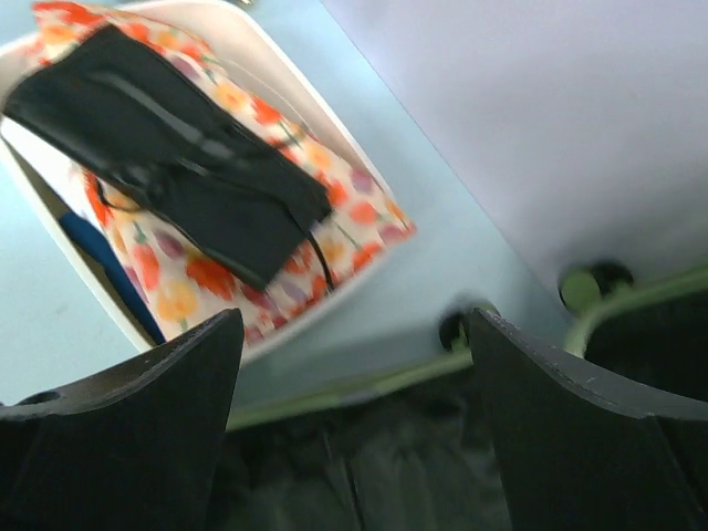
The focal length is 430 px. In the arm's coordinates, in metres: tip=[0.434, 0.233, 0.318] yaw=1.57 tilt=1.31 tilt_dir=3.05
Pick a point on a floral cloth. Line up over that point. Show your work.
Floral cloth: pixel (185, 288)
Going straight down, the gripper lands at: (264, 403)
Offset right in the picture ~ -0.075 m
Offset up in the picture ~ 0.069 m
Picture right, in the arm's axes = (cos(yaw), sin(yaw)) = (cos(1.57), sin(1.57)) = (0.001, 1.000)
Picture up, in the arm's axes = (-sin(yaw), cos(yaw)) = (-1.000, 0.001)
Move = offset right * picture right + offset up * picture up = -0.075 * (0.001, 1.000) + 0.069 * (-1.000, 0.001) = (-0.069, -0.075) m
New position = tip + move = (0.434, 0.233) + (-0.069, -0.075) = (0.365, 0.158) m
Length of the move = sqrt((-0.069)**2 + (-0.075)**2) = 0.102 m
Lined up already (within 0.02 m)? 0.102 >= 0.02, so no
